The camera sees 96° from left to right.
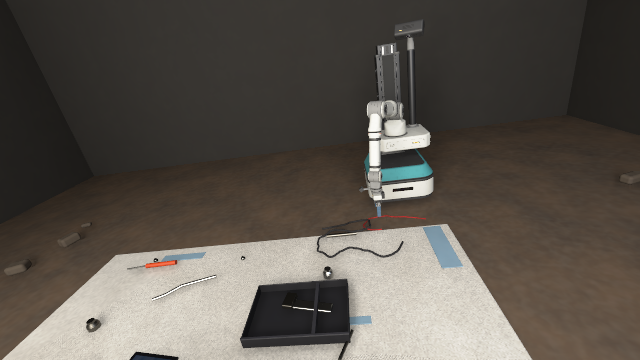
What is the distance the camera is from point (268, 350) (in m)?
1.155

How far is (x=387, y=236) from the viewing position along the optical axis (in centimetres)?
171.5

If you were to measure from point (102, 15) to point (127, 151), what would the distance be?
61.82 inches

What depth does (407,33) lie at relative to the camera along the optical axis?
1832 millimetres

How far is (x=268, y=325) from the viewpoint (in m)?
1.255

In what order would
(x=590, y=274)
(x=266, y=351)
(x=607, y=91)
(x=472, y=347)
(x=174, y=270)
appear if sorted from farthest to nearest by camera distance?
1. (x=607, y=91)
2. (x=174, y=270)
3. (x=590, y=274)
4. (x=266, y=351)
5. (x=472, y=347)

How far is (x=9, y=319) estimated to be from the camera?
5.174ft

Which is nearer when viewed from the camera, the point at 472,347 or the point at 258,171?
the point at 472,347

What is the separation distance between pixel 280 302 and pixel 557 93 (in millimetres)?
3709

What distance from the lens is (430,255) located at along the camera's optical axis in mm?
1511

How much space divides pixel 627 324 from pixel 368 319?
3.034 ft

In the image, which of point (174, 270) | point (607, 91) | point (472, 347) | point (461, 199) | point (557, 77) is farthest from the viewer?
point (557, 77)

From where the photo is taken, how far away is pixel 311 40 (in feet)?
10.321

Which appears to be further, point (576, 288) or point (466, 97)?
point (466, 97)

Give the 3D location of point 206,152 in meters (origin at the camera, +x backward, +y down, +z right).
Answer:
(-3.751, -0.356, -1.470)

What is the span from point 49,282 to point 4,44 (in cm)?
296.4

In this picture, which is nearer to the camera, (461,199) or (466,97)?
(461,199)

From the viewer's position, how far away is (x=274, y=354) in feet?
3.723

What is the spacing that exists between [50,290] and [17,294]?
0.714 feet

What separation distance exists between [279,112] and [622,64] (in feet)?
10.863

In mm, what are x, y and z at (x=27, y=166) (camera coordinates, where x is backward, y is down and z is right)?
(-3187, -149, -3218)

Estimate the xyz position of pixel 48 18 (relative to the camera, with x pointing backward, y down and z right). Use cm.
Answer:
(-321.2, -179.1, -301.0)

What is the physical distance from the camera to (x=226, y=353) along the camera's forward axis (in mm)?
1171
